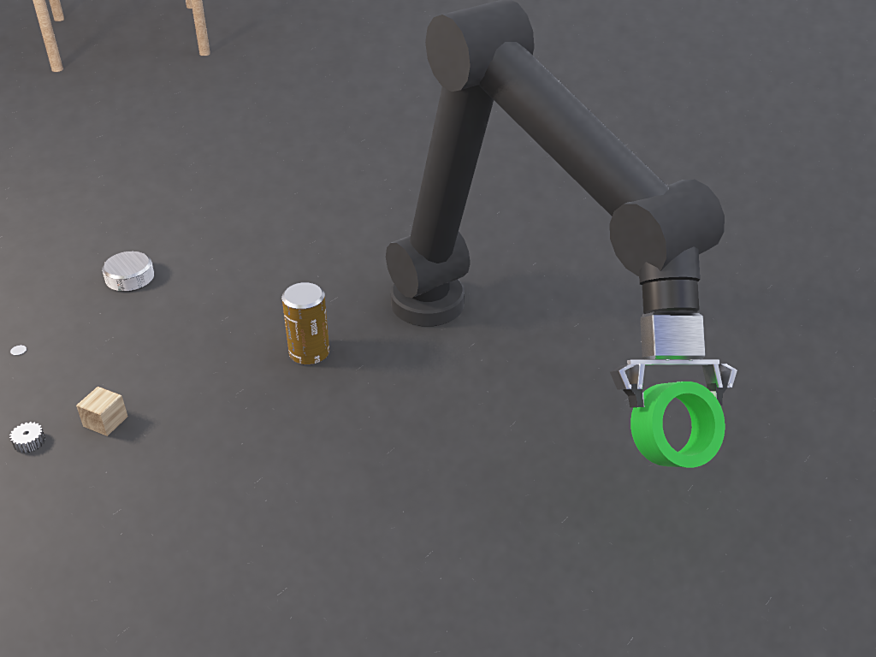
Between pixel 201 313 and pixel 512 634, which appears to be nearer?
pixel 512 634

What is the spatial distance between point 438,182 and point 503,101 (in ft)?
0.674

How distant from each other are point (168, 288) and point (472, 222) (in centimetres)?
59.5

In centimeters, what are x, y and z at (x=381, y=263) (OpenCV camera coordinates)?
(-10.4, -12.0, 167.2)

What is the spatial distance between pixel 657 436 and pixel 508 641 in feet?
0.988

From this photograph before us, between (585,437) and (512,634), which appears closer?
(512,634)

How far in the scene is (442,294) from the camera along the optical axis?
1.528m

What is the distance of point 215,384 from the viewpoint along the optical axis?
141.1 cm

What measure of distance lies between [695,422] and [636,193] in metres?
0.300

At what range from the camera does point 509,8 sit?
45.74 inches

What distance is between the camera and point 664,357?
1.110m

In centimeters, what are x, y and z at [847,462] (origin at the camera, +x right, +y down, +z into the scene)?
(58.9, 19.3, 129.3)

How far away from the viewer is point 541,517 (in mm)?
1211

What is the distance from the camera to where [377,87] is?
2282 millimetres

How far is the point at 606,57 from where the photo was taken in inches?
96.29

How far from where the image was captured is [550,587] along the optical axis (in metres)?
1.125

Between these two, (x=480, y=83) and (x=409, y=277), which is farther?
(x=409, y=277)
